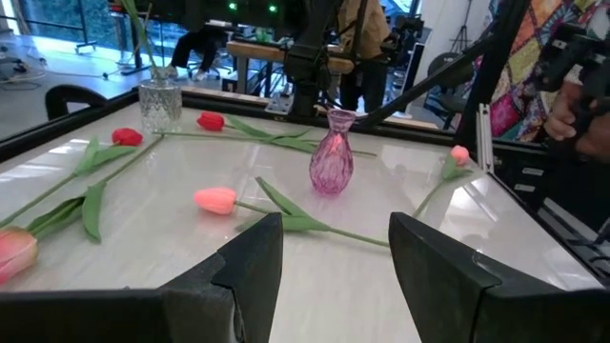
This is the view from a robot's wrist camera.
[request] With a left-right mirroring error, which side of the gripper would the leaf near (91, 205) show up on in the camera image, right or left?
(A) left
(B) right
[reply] B
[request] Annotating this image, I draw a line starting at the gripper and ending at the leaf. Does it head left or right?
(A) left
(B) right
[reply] A
